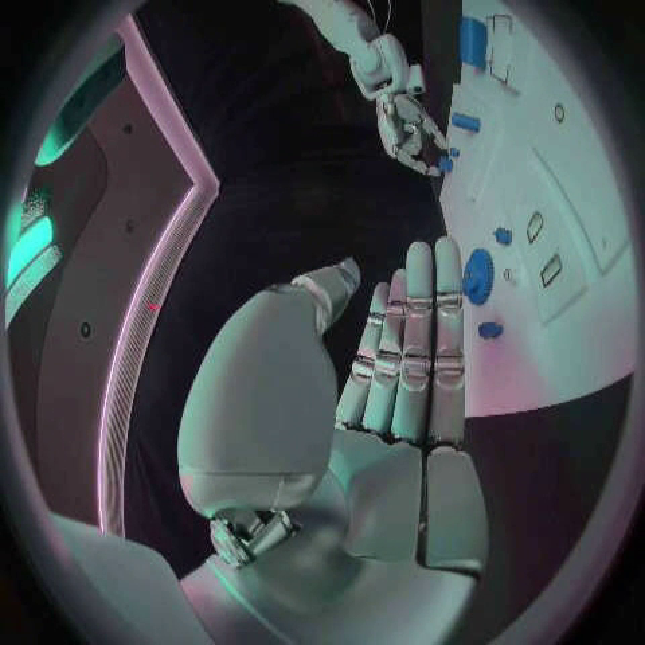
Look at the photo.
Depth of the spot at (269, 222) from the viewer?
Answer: ~1.026 m
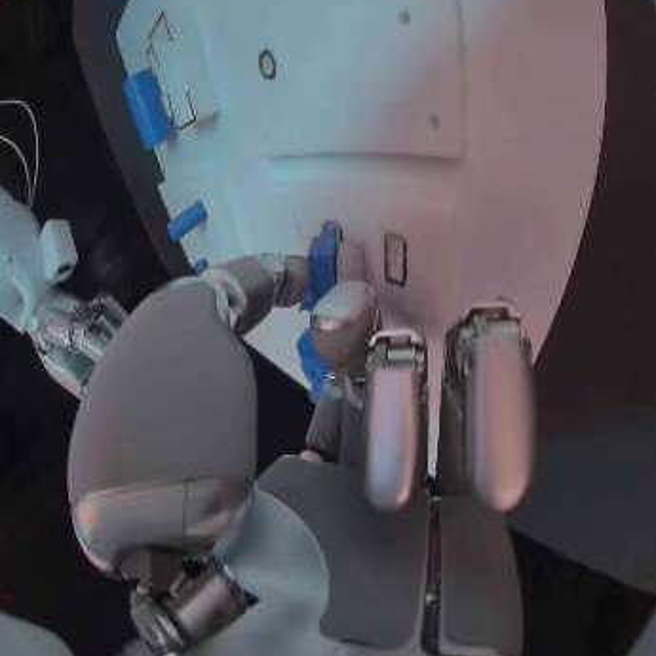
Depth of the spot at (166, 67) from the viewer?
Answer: ~0.126 m
